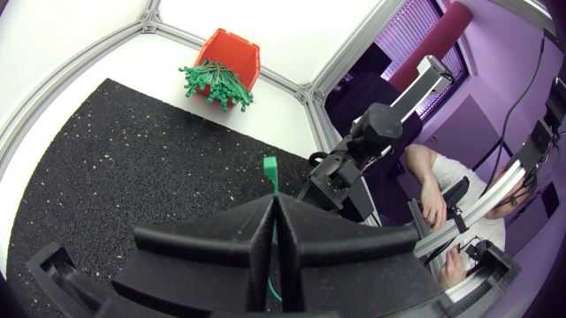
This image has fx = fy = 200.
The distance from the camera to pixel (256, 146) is 43.3 centimetres.
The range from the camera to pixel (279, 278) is 25.4 centimetres.
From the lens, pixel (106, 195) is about 19.1 centimetres away.
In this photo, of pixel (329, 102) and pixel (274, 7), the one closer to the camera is pixel (274, 7).
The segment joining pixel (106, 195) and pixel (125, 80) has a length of 28.4 centimetres.
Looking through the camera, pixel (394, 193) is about 259.5 centimetres away.
